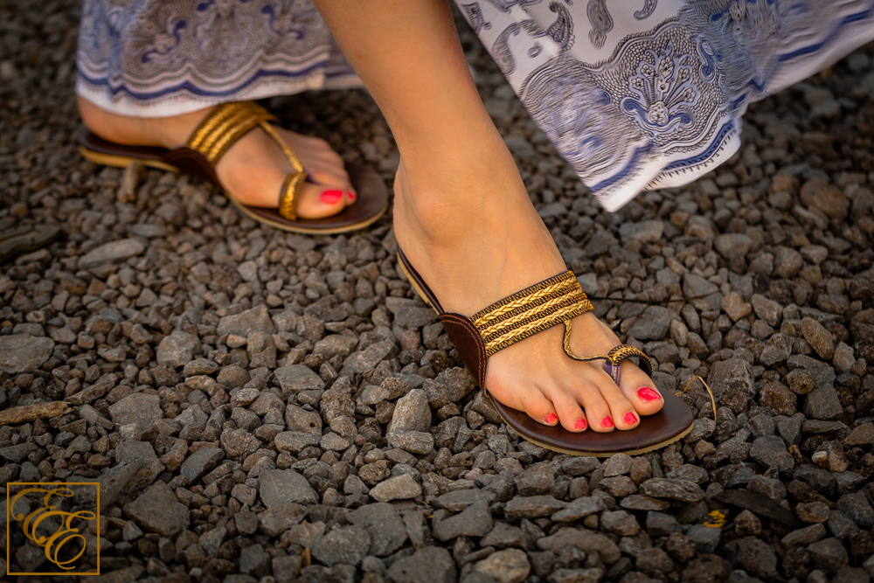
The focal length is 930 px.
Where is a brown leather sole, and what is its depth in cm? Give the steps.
Location: (273, 218)
Endpoints: (81, 147), (380, 215)
Size in the image = √((380 - 81)² + (215 - 147)²) = 307 px
Physical size ≈ 23.3 cm
Distance from the camera = focal length × physical size / size in the image = 930 × 23.3 / 307 = 70.6 cm
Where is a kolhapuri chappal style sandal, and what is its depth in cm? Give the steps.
Location: (213, 151)
Endpoints: (85, 133), (386, 209)
Size in the image = √((386 - 85)² + (209 - 133)²) = 310 px
Physical size ≈ 23.3 cm
Distance from the camera = focal length × physical size / size in the image = 930 × 23.3 / 310 = 69.9 cm
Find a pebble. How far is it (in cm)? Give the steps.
Location: (112, 252)
Endpoints: (79, 262), (144, 243)
Size in the image = √((144 - 79)² + (262 - 243)²) = 68 px
Physical size ≈ 4.9 cm
Distance from the camera = focal length × physical size / size in the image = 930 × 4.9 / 68 = 67.0 cm
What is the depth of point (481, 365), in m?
0.548
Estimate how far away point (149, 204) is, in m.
0.718
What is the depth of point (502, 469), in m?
0.522
